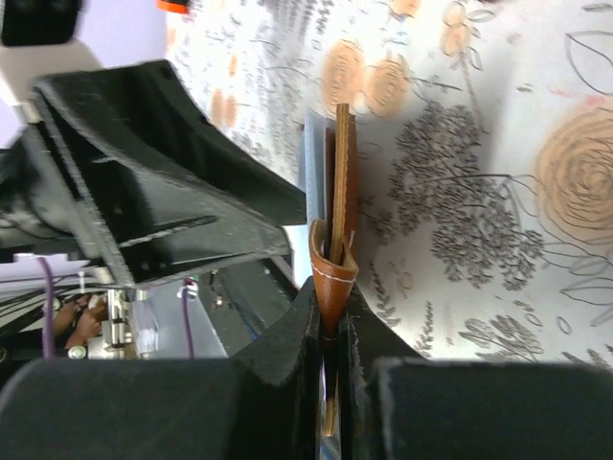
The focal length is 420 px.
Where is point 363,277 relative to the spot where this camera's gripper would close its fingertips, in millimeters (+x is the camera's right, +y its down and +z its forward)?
(21, 5, 65)

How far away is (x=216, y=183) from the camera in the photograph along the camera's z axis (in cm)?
22.9

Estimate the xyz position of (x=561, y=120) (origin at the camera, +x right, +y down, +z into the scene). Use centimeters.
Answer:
(7.9, -3.4, 12.3)

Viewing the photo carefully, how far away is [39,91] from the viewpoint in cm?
17.5

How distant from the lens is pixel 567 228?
122mm

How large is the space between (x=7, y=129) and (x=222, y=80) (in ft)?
1.413

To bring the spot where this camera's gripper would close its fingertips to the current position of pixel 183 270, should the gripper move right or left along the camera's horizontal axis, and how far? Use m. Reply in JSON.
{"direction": "left", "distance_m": 0.068}

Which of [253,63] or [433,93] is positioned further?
[253,63]

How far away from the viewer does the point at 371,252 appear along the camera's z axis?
8.18 inches

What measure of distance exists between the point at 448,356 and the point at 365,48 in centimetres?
15.1

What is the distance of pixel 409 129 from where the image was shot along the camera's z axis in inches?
7.12

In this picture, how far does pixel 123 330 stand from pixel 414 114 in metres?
1.332

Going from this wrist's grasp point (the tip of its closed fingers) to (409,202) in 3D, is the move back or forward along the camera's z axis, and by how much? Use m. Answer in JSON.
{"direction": "forward", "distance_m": 0.034}

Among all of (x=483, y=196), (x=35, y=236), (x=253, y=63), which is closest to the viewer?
(x=483, y=196)

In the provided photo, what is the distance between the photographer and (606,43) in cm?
11.1

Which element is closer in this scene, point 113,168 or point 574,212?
point 574,212

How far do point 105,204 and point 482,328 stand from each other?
0.554 feet

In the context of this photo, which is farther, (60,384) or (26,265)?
(26,265)

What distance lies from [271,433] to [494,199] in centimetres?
12.8

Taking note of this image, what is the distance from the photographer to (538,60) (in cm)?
12.8

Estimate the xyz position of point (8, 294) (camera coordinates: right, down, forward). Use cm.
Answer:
(-48.3, 10.5, 69.8)

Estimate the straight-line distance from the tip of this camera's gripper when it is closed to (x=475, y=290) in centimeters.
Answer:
5.5

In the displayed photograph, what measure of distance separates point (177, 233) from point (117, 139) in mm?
49

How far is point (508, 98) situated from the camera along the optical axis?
13.9 cm

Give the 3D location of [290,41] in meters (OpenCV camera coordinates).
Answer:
(-0.010, -0.124, 0.274)

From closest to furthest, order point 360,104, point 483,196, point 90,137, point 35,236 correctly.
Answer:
point 483,196
point 90,137
point 360,104
point 35,236

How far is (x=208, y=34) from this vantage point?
0.426 m
